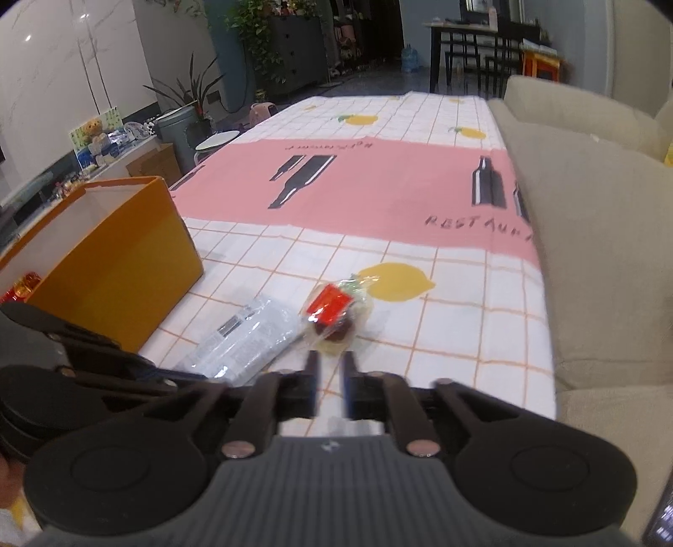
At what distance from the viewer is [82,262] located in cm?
18.3

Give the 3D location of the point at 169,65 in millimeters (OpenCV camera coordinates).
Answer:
(-1170, -1573, 1646)

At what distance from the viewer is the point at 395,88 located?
9.189 ft

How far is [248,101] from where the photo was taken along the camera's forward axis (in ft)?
8.550

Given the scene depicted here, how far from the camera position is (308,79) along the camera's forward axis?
2.984m

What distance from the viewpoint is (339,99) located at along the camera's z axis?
822mm

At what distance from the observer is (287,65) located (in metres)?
2.518

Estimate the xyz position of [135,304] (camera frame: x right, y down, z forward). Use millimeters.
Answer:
(-172, 17, 238)

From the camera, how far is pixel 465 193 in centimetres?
35.3

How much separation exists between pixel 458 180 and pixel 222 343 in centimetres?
34.7

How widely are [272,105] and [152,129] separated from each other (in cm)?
81.0

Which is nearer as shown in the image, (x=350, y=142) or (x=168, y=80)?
(x=350, y=142)

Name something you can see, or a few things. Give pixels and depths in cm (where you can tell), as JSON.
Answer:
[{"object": "red snack", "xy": [21, 286]}, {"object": "red label", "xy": [337, 312], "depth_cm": 19.6}, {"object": "beige sofa", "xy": [589, 253], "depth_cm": 25.9}, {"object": "silver packet", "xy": [248, 337], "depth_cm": 24.1}, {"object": "orange box", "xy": [118, 269], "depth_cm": 21.6}]

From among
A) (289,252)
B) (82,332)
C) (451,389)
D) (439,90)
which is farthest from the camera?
(439,90)

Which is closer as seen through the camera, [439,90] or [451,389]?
[451,389]

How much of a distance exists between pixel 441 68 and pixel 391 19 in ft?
6.442

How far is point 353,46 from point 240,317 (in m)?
5.492

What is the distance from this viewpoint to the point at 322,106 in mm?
779
